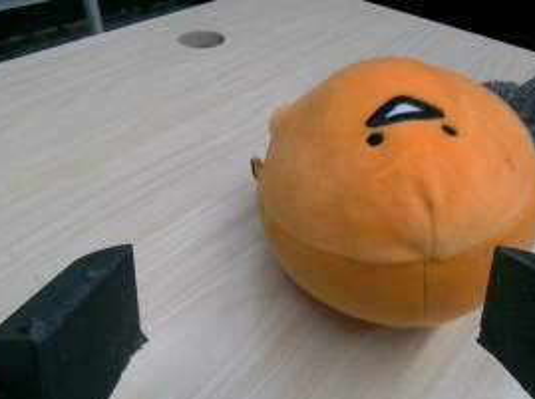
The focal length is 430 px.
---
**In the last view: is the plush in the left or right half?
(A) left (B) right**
B

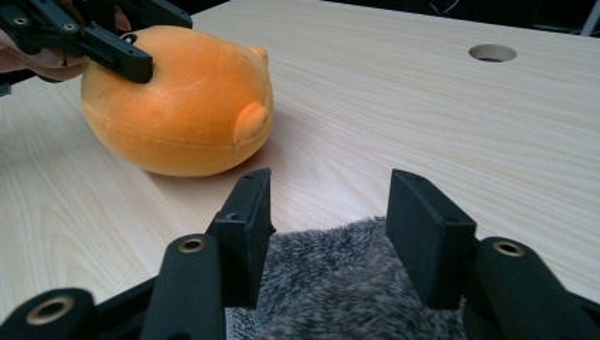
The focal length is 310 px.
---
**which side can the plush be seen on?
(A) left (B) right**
A

